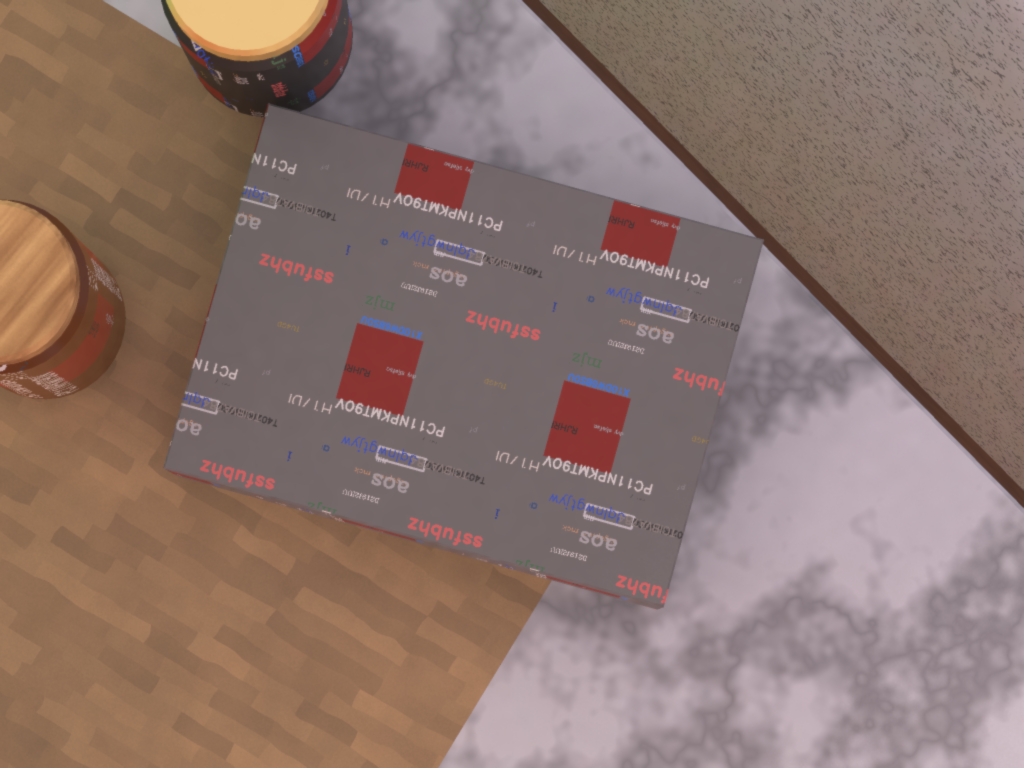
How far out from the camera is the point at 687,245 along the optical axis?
52.58 inches

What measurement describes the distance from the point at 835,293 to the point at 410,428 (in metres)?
0.866

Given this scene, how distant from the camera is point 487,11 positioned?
55.33 inches

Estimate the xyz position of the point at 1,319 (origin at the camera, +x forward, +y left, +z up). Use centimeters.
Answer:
(124.5, 19.7, 2.5)

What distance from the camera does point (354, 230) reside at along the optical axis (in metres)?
1.336

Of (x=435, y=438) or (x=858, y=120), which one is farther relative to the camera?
(x=858, y=120)

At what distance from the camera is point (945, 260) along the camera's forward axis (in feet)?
5.850

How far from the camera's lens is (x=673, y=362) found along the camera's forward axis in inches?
52.41

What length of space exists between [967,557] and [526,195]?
24.8 cm

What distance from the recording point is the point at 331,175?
4.389 ft

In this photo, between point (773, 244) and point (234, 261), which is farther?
point (773, 244)

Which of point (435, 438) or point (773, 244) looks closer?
point (435, 438)

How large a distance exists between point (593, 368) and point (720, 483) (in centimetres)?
9.4

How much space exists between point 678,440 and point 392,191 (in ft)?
0.514

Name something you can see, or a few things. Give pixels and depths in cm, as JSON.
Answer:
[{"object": "box", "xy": [464, 356], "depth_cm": 133.1}]

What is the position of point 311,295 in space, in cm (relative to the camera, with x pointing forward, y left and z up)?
(133.4, 8.3, 3.7)

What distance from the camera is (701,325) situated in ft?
4.372

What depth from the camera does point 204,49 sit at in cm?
128.3
